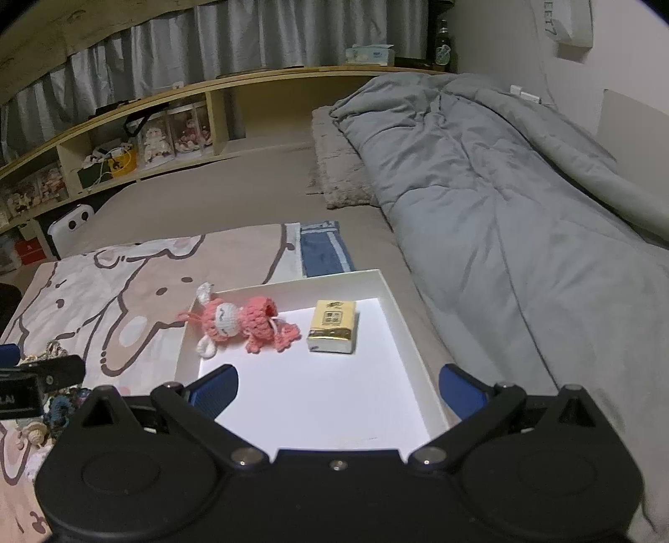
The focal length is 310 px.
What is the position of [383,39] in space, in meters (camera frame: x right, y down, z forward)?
(0.170, -1.032, 0.963)

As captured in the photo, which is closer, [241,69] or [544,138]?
[544,138]

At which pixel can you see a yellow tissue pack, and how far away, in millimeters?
[333,328], 373 millimeters

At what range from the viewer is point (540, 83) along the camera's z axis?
2.131 feet

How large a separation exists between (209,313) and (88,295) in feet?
1.145

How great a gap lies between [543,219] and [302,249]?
1.295ft

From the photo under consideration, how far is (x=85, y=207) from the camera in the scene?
2.864 feet

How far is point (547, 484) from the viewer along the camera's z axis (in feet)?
0.129

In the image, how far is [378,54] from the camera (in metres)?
0.881

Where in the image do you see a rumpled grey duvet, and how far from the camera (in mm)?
(502, 188), 450 mm

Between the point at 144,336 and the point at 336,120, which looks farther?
the point at 336,120

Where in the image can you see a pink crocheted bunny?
[238, 324]

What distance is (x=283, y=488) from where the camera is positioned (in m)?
0.046

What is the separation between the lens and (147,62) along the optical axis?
84.7cm

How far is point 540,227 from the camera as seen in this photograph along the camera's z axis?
35.3cm

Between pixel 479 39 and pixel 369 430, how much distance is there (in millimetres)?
1311

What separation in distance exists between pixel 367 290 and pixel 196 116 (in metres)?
0.943

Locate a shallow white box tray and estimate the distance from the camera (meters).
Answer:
[369,390], 0.334 meters

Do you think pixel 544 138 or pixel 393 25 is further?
pixel 393 25

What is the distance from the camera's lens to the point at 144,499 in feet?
0.119

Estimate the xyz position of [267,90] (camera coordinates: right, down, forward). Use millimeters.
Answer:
(-300, -806, 1045)
